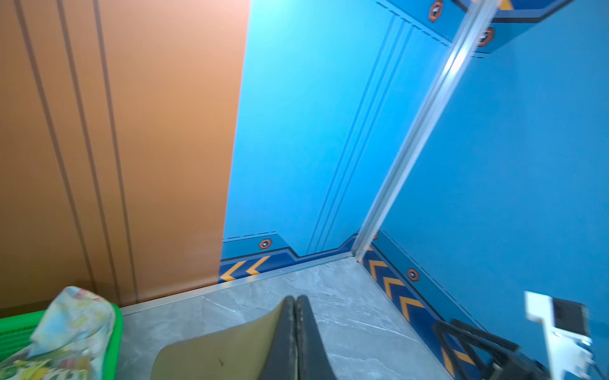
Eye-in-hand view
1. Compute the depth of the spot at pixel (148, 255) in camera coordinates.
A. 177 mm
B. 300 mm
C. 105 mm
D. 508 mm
D.
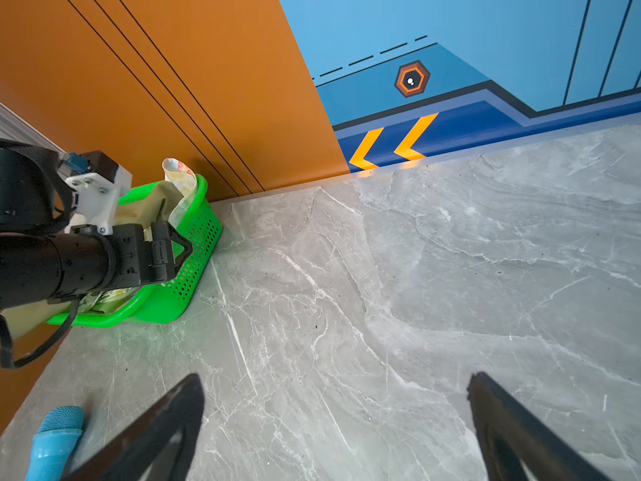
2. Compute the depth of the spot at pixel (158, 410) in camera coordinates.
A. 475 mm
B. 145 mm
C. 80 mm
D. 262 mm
C.
